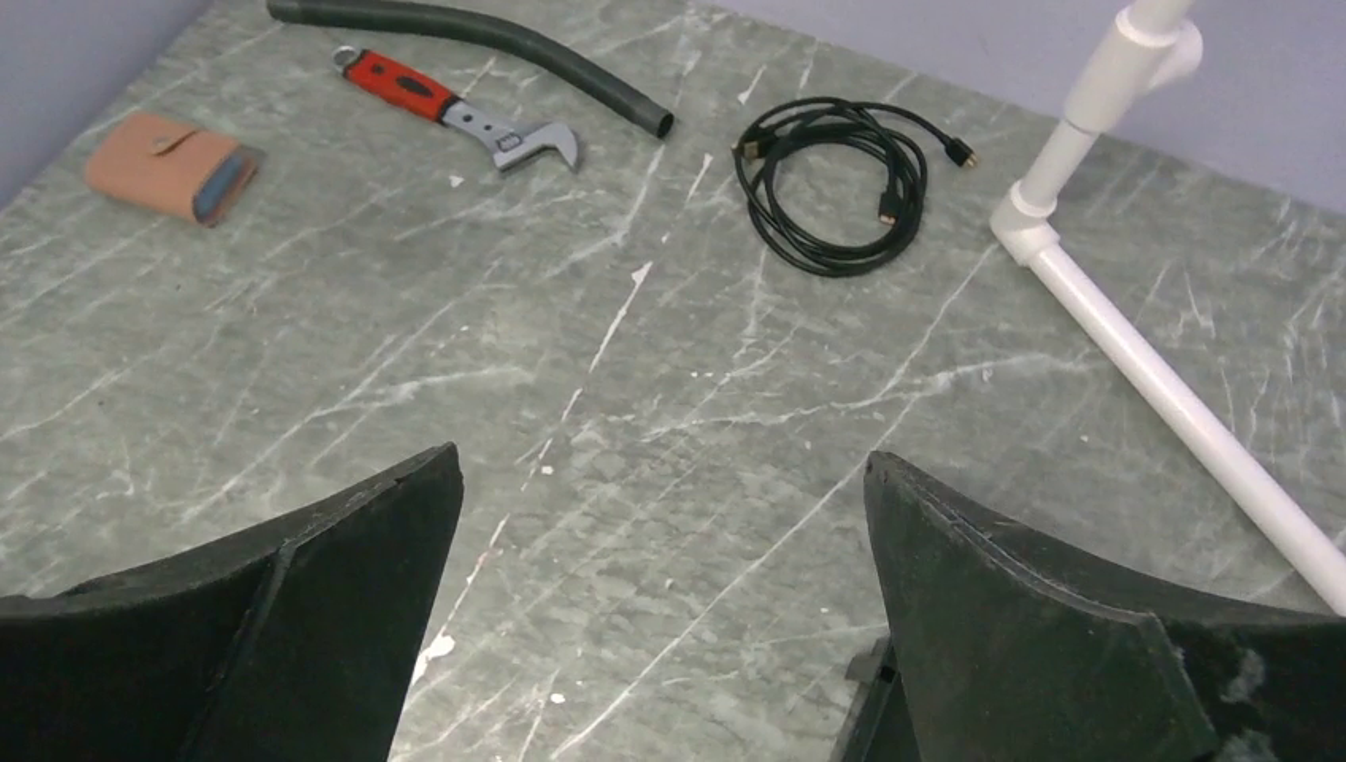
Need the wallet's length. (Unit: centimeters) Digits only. 11.3
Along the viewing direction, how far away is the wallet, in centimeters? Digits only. 53.2
